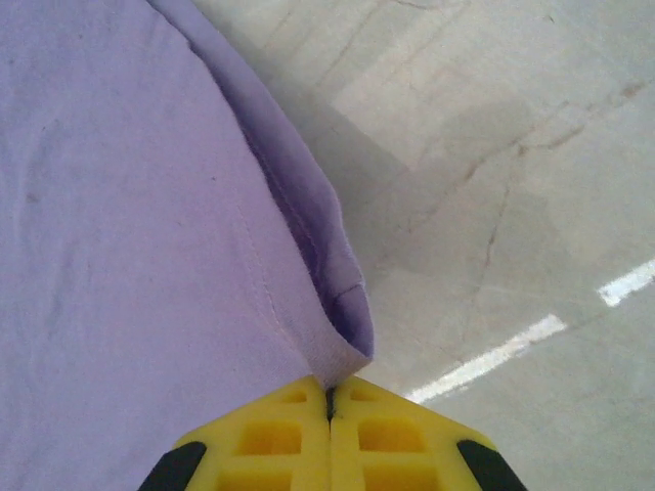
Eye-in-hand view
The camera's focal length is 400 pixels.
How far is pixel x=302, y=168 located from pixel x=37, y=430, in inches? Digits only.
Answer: 10.8
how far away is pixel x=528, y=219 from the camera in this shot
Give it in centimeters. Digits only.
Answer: 14.0
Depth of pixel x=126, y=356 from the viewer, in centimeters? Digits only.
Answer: 22.6
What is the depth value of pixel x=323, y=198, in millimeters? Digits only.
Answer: 156
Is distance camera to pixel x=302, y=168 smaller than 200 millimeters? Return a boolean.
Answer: True
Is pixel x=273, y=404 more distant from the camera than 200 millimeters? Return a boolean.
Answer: False
